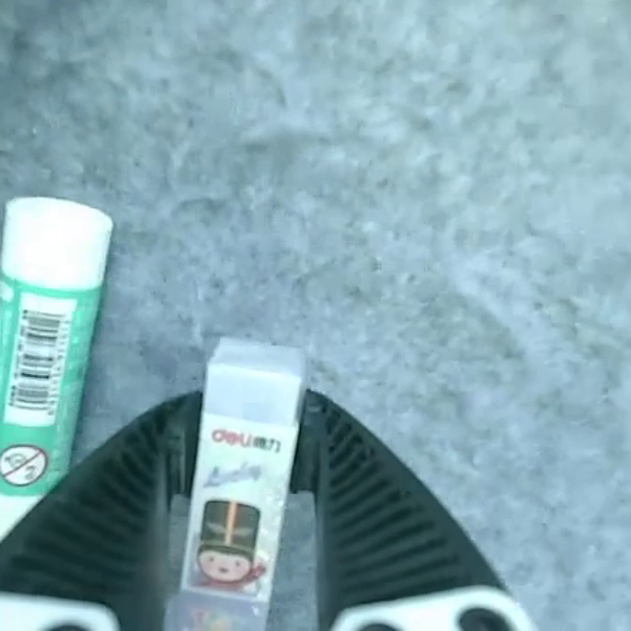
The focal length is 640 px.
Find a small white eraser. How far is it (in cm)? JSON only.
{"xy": [234, 480], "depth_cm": 11.5}
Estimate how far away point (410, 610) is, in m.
0.074
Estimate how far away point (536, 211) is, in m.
0.132
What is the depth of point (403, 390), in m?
0.144
